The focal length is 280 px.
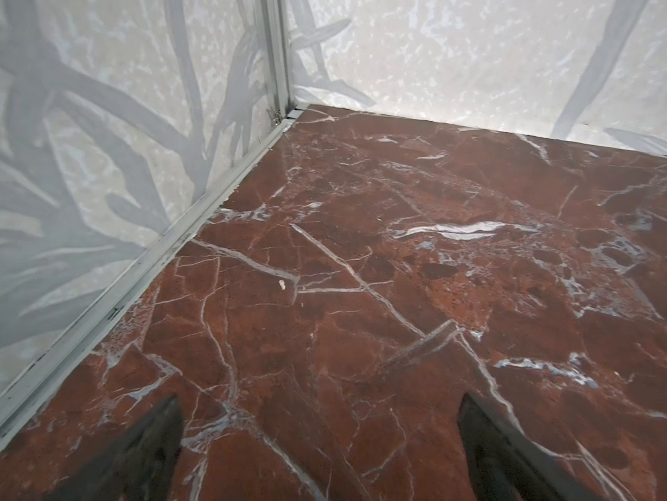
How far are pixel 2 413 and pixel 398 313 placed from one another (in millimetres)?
280

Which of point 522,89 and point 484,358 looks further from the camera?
point 522,89

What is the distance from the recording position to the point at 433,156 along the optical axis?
32.5cm

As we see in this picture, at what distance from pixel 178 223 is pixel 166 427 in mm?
285

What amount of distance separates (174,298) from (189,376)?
60 mm

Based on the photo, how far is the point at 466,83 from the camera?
37.4 cm

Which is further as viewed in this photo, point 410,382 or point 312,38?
point 312,38

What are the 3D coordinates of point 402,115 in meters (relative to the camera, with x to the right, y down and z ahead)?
(0.102, -0.189, 0.425)

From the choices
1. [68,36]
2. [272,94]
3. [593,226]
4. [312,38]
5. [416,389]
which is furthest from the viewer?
[272,94]

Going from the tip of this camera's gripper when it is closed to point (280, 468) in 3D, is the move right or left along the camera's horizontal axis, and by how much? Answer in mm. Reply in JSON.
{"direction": "left", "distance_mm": 22}

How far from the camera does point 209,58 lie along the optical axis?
0.319m

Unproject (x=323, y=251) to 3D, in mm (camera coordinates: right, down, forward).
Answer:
(-9, 0, 235)

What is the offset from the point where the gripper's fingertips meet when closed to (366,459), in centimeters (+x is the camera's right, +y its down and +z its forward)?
(2.2, 4.9, 5.1)

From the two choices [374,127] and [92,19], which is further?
[374,127]

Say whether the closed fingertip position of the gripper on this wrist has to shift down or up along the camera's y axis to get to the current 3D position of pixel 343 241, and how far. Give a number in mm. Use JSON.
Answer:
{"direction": "up", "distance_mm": 57}

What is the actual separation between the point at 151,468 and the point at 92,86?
0.271 m

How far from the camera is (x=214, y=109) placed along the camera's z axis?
1.129 ft

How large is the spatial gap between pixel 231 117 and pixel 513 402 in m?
0.406

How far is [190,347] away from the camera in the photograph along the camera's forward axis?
0.182 meters

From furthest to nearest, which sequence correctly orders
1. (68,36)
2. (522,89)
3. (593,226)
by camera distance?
(522,89), (593,226), (68,36)

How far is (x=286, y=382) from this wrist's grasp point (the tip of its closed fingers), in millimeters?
81

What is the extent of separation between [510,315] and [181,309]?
0.762 ft

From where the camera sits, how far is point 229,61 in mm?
349

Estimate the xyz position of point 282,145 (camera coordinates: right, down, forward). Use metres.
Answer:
(-0.064, -0.121, 0.343)

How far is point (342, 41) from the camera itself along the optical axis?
38.7 centimetres

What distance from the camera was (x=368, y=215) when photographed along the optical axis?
0.263 meters

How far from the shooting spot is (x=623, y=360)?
0.181 meters
